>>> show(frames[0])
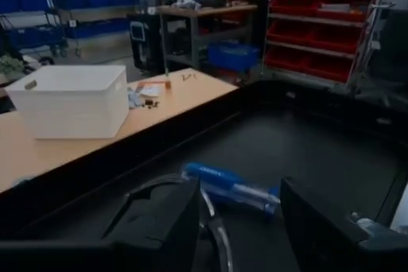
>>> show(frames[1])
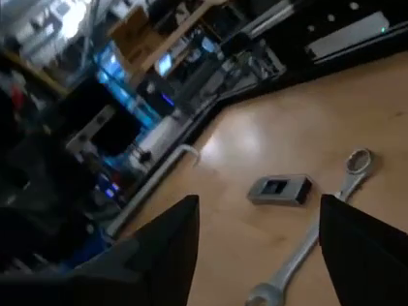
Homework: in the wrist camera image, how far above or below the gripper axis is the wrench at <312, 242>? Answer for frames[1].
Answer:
3 inches down.
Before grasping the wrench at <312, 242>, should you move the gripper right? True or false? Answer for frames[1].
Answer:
True.
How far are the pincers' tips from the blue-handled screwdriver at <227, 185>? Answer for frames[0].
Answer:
About 4 inches.
